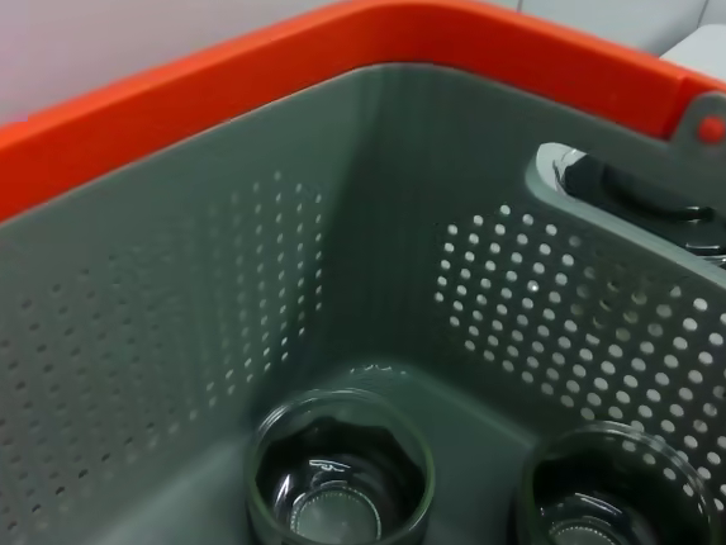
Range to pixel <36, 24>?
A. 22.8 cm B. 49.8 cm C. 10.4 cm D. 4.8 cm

A. 22.8 cm

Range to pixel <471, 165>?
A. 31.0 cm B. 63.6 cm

A. 31.0 cm

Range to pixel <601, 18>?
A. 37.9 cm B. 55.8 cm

B. 55.8 cm

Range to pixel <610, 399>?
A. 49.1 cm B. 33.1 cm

B. 33.1 cm

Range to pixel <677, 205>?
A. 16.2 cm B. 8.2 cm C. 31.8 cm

C. 31.8 cm

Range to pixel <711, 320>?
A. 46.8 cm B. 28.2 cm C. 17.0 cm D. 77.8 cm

B. 28.2 cm

